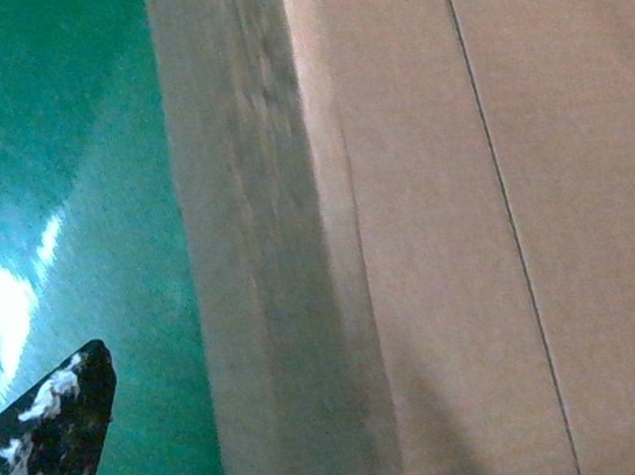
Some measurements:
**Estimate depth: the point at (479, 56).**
32.7 centimetres.

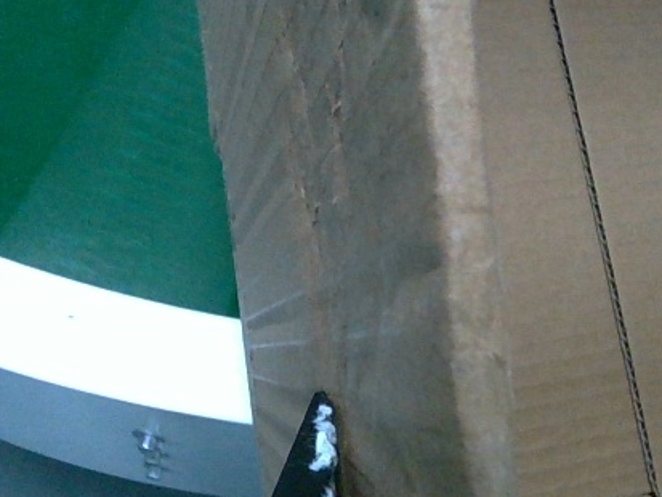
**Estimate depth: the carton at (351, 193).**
7.4 centimetres.

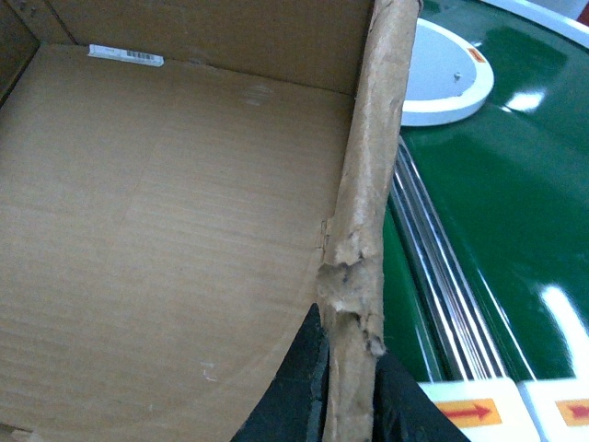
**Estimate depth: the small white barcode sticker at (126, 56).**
32.7 centimetres.

